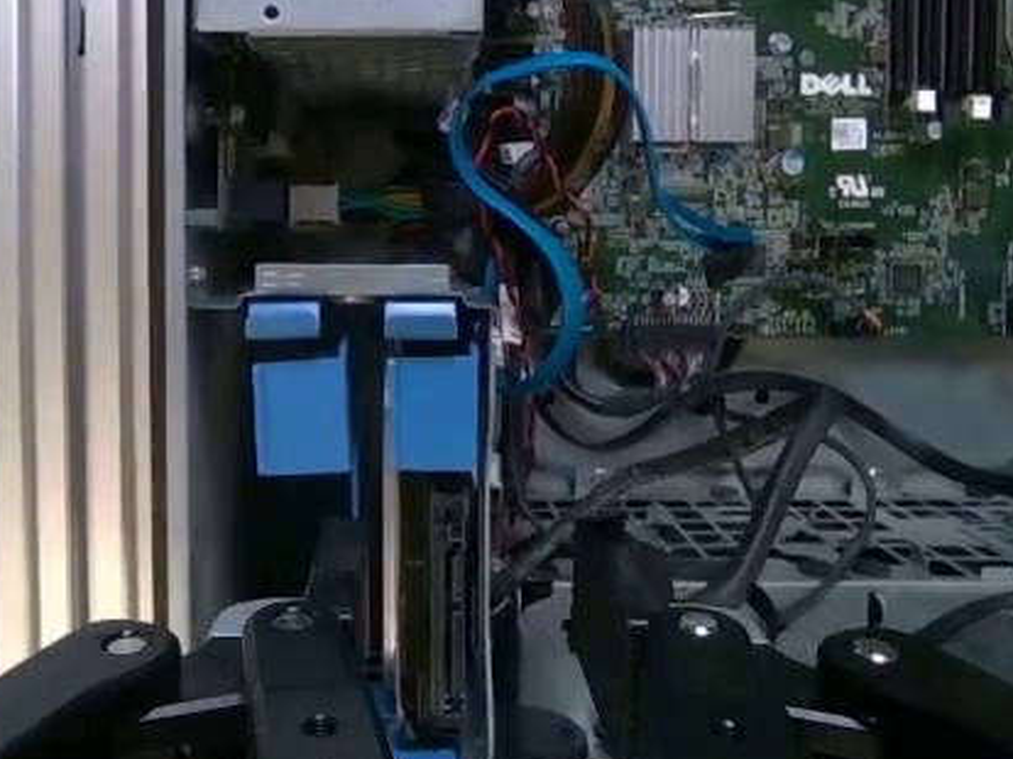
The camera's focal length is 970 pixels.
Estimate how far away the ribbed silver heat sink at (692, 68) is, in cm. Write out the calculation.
True size ≈ 4.5 cm
Edge pixels: (692, 18), (692, 143)
Size in pixels = 143 - 18 = 125 px
Depth = focal length * true size / size in pixels = 970 * 4.5 / 125 = 34.9 cm
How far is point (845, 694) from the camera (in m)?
0.108
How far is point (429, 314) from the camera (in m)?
0.216
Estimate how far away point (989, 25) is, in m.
0.349
